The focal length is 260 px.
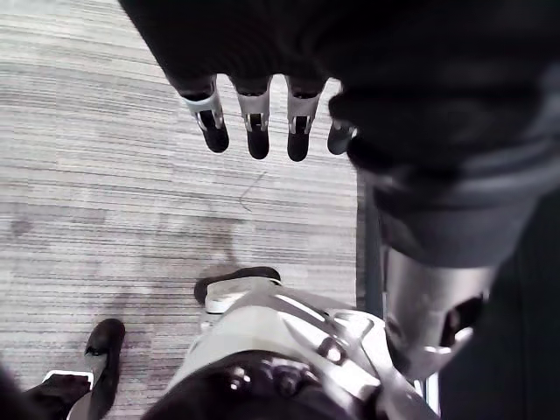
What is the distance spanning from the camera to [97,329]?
49.8 centimetres

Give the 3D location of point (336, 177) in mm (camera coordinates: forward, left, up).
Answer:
(670, -124, 103)

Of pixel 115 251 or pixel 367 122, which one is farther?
pixel 115 251

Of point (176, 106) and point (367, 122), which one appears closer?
point (367, 122)

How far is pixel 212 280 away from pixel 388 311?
521 millimetres

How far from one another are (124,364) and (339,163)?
64.1 cm

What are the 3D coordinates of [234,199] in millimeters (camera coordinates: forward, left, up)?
(606, 123, 41)

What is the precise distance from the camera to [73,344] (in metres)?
0.502

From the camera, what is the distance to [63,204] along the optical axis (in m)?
0.529

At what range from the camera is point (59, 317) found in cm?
50.2

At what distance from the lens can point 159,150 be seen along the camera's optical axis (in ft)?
1.925

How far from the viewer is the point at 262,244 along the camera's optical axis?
0.603 meters

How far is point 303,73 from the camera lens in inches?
3.42

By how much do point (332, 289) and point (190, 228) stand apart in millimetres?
349

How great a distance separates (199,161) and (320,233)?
0.328 meters

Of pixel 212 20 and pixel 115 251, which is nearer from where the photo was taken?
pixel 212 20

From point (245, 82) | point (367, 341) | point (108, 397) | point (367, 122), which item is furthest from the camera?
point (108, 397)

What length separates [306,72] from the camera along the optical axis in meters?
0.086

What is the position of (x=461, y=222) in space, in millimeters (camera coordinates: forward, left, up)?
(64, -42, -1)

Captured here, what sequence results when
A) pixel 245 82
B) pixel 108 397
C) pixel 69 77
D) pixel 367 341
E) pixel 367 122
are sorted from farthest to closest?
pixel 69 77 > pixel 108 397 > pixel 367 341 > pixel 245 82 > pixel 367 122

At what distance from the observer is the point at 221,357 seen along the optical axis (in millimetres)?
137

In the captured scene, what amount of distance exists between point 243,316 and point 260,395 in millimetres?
72

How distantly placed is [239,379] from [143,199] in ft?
1.777
